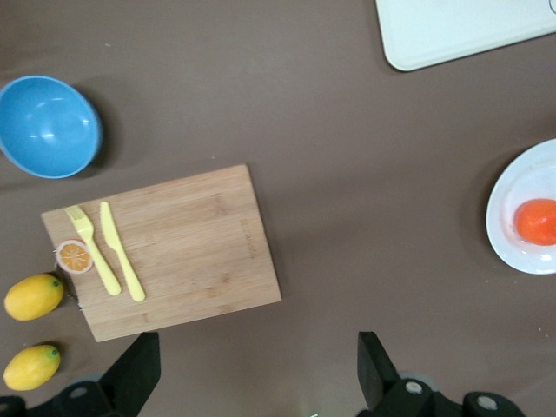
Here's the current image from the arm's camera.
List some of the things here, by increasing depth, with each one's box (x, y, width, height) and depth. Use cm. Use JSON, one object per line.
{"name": "blue bowl", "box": [0, 76, 102, 103], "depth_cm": 48.6}
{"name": "white tray", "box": [376, 0, 180, 71], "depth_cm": 48.6}
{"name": "yellow lemon", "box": [4, 274, 59, 47], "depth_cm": 51.1}
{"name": "yellow knife", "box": [100, 202, 45, 99], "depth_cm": 52.7}
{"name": "orange slice", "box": [56, 240, 37, 34], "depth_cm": 53.2}
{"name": "white plate", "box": [486, 139, 70, 136], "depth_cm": 53.7}
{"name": "wooden cutting board", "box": [42, 165, 239, 176], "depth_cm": 54.0}
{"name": "yellow lemon", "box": [3, 345, 58, 46], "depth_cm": 54.5}

